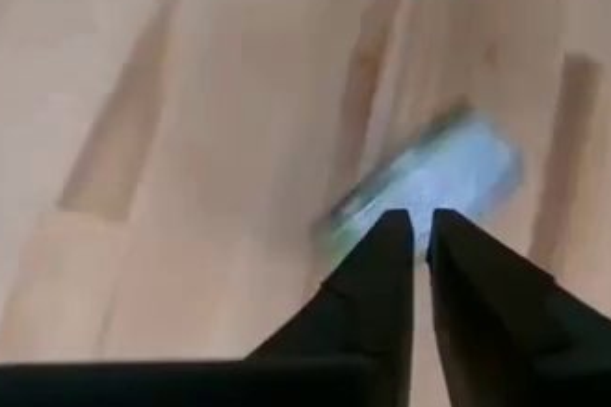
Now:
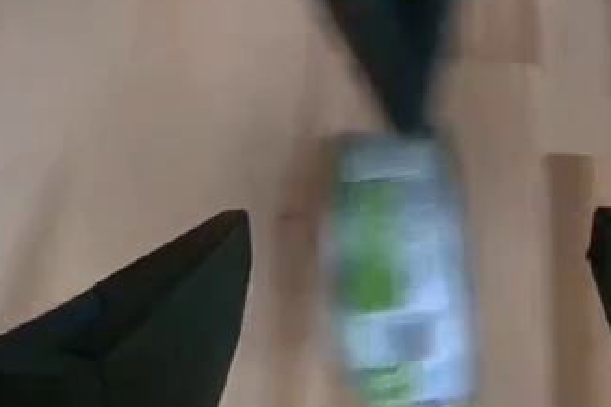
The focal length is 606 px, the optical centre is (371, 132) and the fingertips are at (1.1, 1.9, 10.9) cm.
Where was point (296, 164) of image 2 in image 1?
[374, 18]
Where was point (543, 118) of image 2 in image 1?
[570, 23]
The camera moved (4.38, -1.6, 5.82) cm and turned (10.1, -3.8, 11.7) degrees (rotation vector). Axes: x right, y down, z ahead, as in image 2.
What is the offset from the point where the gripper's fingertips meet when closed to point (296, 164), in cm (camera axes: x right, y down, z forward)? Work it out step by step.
Same point in image 1: (374, 18)
Lens distortion: small
Corrected for the turn = (374, 18) rotated by (-10.1, 3.8, -11.7) degrees = (402, 123)
Shift in x = 402 - 296 = 106 px
Pixels from centre = 402 - 371 = 31 px
Depth = (focal length · move right - pixels from centre · move ahead) / shift = (606 · 4.38 - 31 · 5.82) / 106 = (2654.28 - 180.42) / 106 = 2473.86 / 106 = 23.3 cm
Right of the camera = (x - centre x) · depth / focal length = (296 - 371) · 23.3 / 606 = -2.9 cm
Down from the camera = (y - centre y) · depth / focal length = (164 - 132) · 23.3 / 606 = 1.2 cm
Offset = (right, down, depth) - fingertips = (-2.9, 1.2, 23.3) - (1.1, 1.9, 10.9) = (-4.0, -0.7, 12.4) cm
Between the fingers? no
